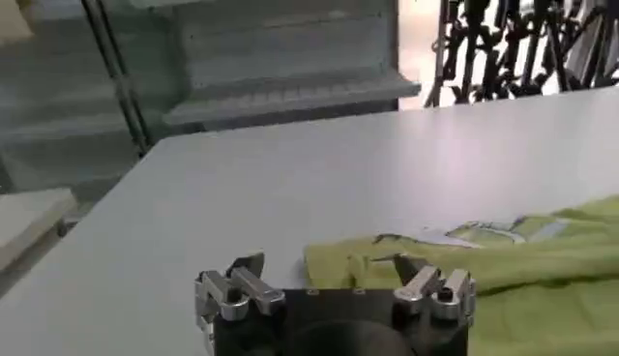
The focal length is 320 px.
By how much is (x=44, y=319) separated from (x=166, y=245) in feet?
0.395

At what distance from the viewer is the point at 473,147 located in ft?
1.654

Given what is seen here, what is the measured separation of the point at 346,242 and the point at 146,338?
7.49 inches

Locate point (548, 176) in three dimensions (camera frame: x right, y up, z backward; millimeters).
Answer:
(306, 7, -407)

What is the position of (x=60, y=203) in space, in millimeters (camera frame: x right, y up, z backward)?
(-373, -32, -472)

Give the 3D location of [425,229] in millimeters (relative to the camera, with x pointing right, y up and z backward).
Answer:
(121, -50, -336)

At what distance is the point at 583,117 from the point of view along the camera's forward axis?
56.6 cm

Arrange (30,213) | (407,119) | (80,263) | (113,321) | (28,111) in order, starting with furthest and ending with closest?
(28,111), (407,119), (30,213), (80,263), (113,321)

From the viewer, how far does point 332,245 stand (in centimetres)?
31.3

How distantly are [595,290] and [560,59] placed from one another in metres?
1.384

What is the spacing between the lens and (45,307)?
297mm

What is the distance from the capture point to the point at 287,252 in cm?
33.2

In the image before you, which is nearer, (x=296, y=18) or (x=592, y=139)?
(x=592, y=139)

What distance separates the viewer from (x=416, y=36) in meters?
1.419

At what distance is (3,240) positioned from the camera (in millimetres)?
394

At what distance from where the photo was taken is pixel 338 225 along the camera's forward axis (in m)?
0.363

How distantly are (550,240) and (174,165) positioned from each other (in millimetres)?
540

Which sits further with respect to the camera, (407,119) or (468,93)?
(468,93)

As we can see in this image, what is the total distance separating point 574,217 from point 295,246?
29.8 cm

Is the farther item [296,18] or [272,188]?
[296,18]

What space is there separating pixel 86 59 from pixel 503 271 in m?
1.268

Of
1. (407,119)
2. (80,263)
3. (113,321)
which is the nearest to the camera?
(113,321)

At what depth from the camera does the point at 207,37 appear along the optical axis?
1316 millimetres
